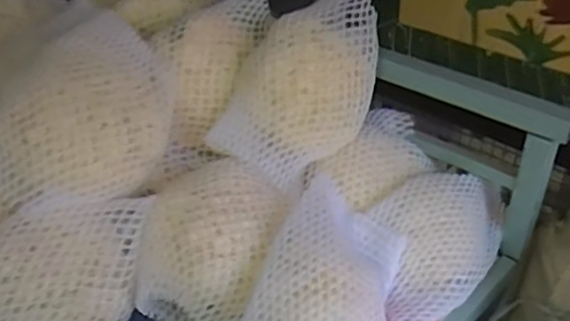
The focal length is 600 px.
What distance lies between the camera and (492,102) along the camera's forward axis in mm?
741

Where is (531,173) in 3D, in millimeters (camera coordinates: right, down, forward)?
(296, 16, 716)

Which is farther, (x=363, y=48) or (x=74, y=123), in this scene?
(x=363, y=48)

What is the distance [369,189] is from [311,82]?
5.99 inches

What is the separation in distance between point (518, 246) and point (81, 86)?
0.565 meters

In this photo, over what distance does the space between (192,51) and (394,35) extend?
66.5cm

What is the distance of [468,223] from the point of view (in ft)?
2.393

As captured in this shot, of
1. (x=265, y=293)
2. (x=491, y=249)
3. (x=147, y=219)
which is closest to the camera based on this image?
(x=265, y=293)

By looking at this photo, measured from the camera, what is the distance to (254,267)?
0.665 m

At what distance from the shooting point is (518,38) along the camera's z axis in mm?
1132

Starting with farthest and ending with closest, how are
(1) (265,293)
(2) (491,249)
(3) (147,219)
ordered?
(2) (491,249)
(3) (147,219)
(1) (265,293)

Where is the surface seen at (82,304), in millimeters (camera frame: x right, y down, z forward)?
(-214, 153, 639)

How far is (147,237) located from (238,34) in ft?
0.940

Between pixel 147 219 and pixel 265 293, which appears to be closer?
pixel 265 293

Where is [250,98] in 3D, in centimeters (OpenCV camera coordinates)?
(-4.0, -7.2, 73.1)

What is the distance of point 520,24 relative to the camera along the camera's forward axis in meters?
1.111

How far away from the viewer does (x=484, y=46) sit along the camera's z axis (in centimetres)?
118.2

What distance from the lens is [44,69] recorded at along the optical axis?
0.679 m

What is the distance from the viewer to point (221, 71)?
78.5cm

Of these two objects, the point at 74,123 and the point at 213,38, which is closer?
the point at 74,123

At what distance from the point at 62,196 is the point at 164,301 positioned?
16.0cm

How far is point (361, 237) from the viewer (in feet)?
2.347

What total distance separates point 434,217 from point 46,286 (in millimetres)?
443
